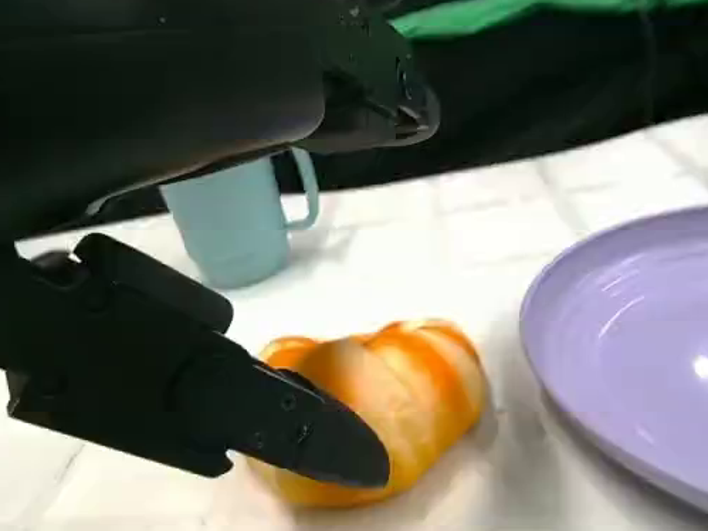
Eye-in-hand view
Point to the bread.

(397, 395)

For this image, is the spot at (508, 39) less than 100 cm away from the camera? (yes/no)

yes

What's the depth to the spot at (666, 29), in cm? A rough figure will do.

64 cm

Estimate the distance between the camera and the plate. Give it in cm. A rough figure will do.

24 cm

